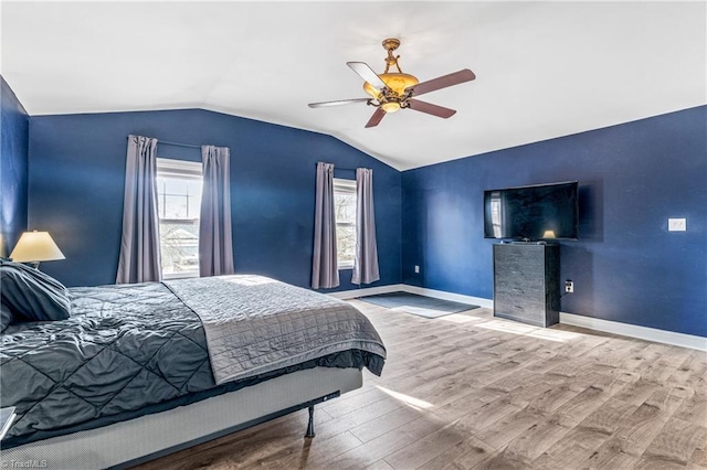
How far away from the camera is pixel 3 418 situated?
3.48ft

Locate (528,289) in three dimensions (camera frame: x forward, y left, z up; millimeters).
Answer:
(4148, -2139, -668)

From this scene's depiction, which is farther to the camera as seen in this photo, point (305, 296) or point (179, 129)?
point (179, 129)

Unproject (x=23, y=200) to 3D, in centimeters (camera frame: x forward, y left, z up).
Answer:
(331, 321, 34)

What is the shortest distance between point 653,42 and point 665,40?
7 cm

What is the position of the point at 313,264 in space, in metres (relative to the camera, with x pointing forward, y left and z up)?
(5.23, 0.62, -0.45)

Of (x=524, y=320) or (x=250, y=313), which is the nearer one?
(x=250, y=313)

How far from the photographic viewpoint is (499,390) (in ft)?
8.04

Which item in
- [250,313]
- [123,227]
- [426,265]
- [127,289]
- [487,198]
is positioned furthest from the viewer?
[426,265]

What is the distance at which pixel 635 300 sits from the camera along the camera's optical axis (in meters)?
3.63

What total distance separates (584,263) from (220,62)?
446 cm

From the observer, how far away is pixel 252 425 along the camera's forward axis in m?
1.74

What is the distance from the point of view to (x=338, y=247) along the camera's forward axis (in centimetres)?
575

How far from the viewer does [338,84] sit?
351 cm

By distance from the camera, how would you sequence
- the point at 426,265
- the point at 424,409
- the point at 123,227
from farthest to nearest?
the point at 426,265, the point at 123,227, the point at 424,409

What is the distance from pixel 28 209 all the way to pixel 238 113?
2496 millimetres

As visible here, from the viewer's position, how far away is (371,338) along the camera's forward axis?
6.77 ft

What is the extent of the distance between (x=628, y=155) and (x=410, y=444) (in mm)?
3796

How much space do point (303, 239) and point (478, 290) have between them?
2.77 meters

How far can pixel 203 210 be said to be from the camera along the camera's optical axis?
4336 millimetres

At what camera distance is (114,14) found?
206 centimetres

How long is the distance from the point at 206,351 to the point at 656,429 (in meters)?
2.53
